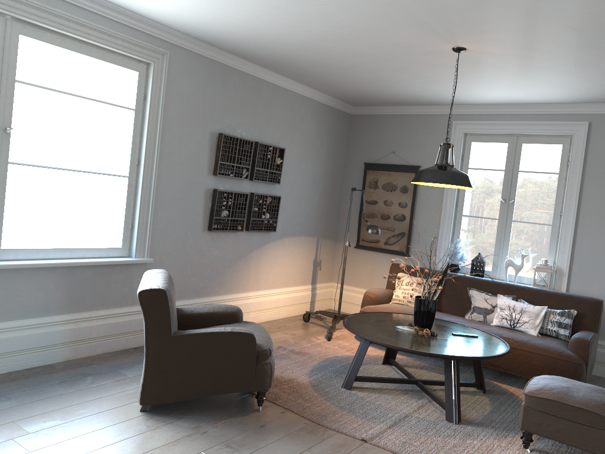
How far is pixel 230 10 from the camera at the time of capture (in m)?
3.82

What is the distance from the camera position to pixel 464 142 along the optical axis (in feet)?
20.5

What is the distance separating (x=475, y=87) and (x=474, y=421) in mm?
3197

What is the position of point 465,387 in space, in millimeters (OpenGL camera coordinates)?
(1370, -1379, -4411)

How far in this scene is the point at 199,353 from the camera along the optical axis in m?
3.29

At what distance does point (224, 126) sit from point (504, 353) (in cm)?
323

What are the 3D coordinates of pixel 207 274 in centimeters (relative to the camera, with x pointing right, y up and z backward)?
(-94, -51, -522)

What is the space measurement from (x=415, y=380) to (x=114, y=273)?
2.60 metres

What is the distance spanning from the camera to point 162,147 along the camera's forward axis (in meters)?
4.59

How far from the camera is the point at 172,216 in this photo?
15.6ft

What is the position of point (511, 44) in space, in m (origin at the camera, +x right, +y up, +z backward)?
(1.54, 1.32, -3.85)

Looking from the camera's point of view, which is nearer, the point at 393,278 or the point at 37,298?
the point at 37,298

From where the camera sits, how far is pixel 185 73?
4697 millimetres

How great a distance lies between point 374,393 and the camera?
4034 millimetres

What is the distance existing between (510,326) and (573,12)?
112 inches

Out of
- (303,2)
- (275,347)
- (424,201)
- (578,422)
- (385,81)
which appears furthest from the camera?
(424,201)

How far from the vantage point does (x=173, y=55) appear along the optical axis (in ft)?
15.0

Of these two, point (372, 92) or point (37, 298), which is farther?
point (372, 92)

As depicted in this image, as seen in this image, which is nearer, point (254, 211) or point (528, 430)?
point (528, 430)

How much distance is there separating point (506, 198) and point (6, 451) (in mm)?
5217

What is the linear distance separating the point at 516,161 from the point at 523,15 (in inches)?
111

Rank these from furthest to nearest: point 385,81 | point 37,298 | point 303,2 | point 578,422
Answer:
point 385,81, point 37,298, point 303,2, point 578,422

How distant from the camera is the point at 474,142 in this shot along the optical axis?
6.15 meters
